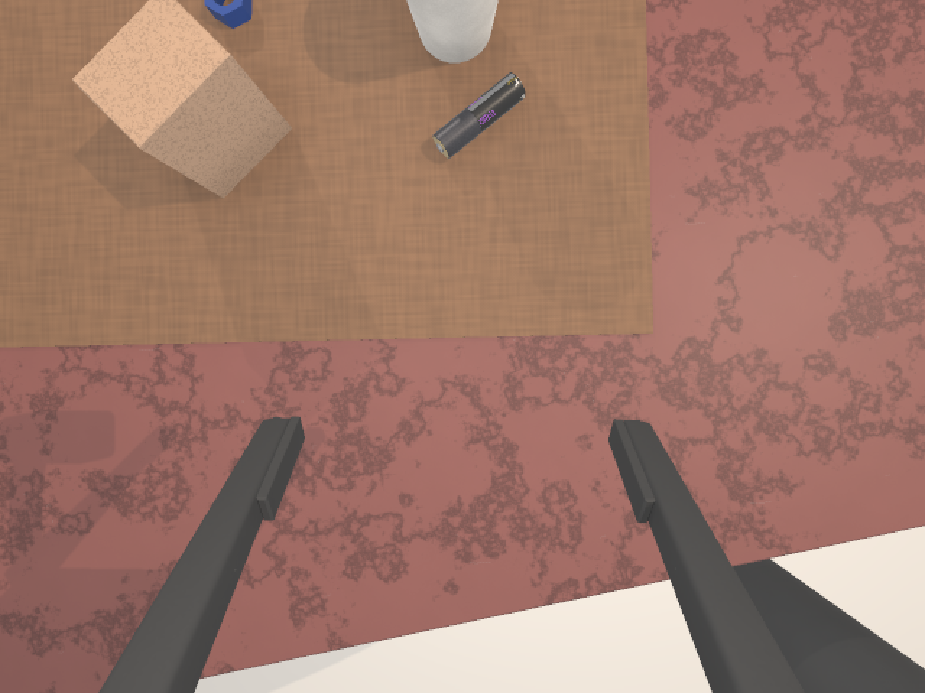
the box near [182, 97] left-right relation to gripper = left
lateral move to align with the nut = left: 0.15 m
forward end effector travel left to the box = 0.18 m
fingertip distance (the battery) = 0.25 m
point [411, 46] distance (gripper tips) = 0.31 m
end effector lateral offset to point [742, 267] = right: 0.19 m
